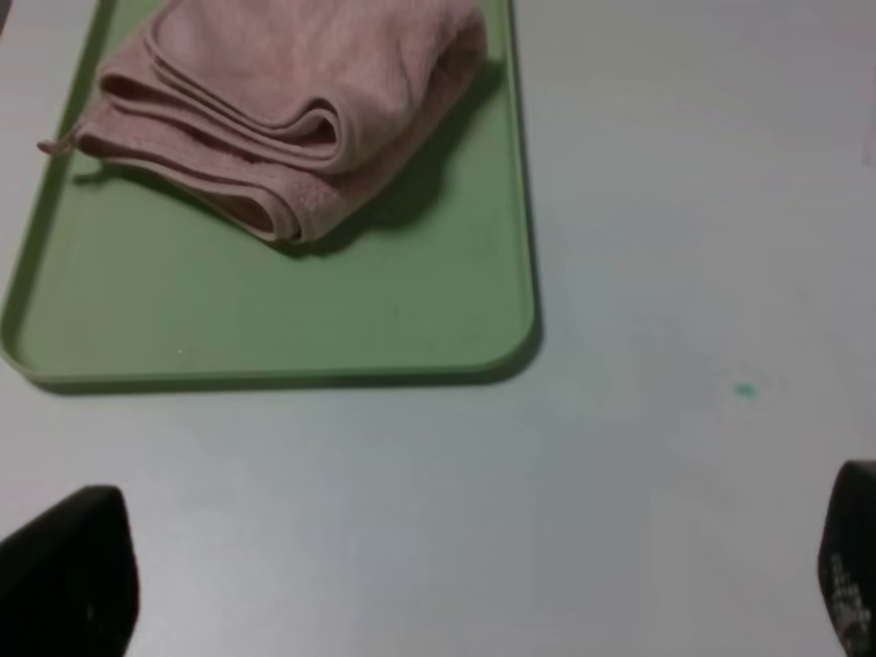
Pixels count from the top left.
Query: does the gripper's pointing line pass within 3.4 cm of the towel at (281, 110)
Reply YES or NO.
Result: NO
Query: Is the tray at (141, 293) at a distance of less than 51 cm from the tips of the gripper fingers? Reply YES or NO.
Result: YES
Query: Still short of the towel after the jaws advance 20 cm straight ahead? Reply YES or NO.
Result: YES
